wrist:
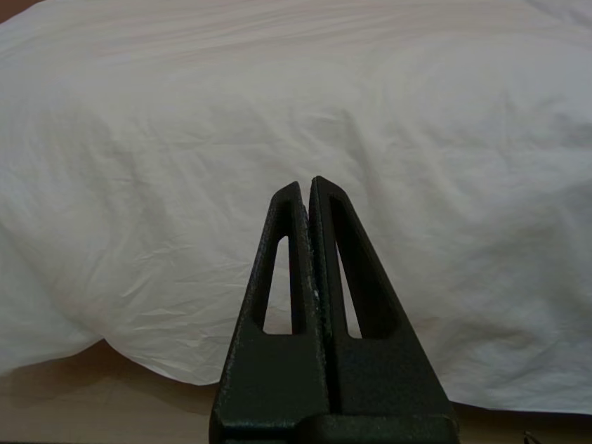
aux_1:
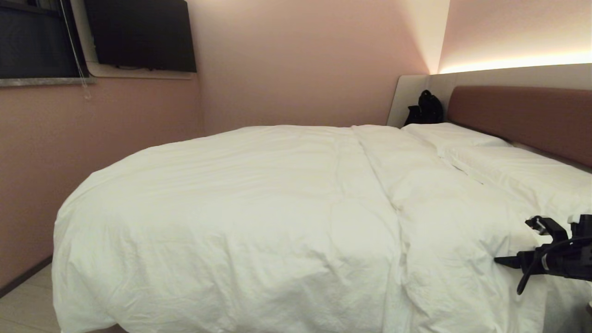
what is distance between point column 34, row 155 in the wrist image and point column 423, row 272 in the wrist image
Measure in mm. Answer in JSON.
{"value_mm": 552}
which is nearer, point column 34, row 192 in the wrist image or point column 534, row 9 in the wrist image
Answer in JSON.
{"value": "point column 34, row 192 in the wrist image"}
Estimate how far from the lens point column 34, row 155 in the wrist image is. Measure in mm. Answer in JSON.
{"value_mm": 623}
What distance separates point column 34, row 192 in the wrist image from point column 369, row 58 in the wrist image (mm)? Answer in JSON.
{"value_mm": 500}
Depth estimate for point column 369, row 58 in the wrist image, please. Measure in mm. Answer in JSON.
{"value_mm": 627}
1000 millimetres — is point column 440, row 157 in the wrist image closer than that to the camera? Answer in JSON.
{"value": true}
